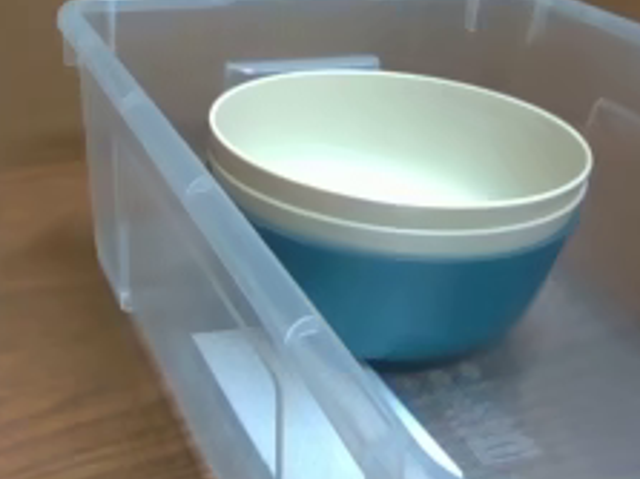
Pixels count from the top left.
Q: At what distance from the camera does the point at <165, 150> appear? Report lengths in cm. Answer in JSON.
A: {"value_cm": 30.6}
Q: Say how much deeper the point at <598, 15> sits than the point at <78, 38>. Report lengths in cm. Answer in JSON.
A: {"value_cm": 10.5}
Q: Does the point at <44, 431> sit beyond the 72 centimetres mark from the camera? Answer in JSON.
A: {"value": false}
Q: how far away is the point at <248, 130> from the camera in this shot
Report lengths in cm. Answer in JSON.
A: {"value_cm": 45.6}
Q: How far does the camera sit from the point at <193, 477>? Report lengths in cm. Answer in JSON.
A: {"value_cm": 36.2}
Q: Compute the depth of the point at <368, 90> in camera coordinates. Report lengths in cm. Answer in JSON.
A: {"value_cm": 50.3}
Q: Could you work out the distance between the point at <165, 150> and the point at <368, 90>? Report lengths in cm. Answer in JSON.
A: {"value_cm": 21.6}
